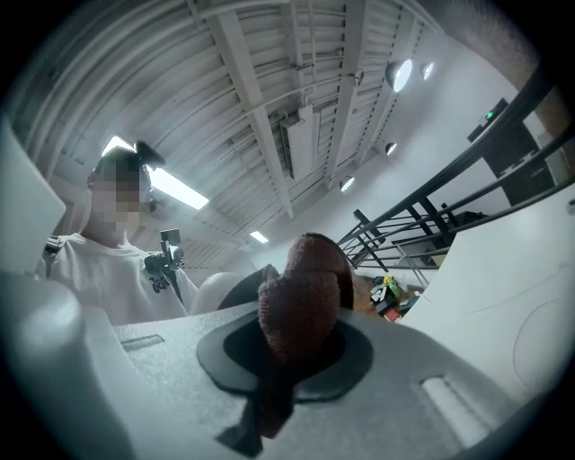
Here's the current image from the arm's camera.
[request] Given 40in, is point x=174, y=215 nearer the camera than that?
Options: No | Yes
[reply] No
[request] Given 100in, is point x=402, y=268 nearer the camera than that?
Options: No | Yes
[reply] Yes
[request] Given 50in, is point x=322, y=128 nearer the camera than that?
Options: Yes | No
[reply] No
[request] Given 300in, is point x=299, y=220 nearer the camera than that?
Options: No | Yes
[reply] Yes
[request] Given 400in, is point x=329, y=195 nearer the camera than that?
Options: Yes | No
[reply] Yes
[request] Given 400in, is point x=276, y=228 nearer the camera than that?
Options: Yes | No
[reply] Yes
